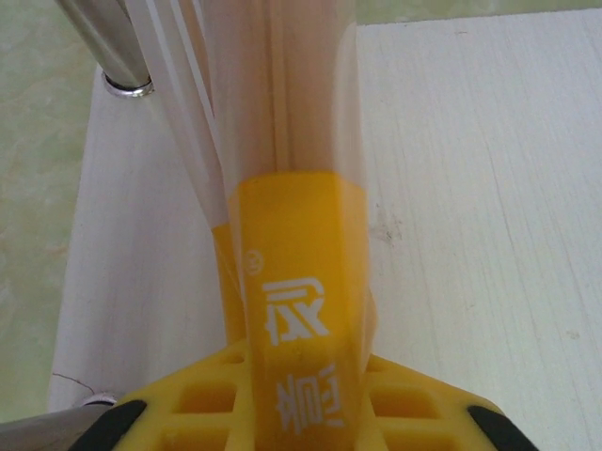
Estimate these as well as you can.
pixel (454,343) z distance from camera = 5.3 inches
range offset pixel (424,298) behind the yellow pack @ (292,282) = 3.4 inches
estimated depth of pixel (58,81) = 10.1 inches
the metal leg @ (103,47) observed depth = 6.1 inches
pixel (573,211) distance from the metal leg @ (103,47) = 8.2 inches
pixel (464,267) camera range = 5.7 inches
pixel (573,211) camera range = 5.9 inches
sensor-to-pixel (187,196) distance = 6.1 inches
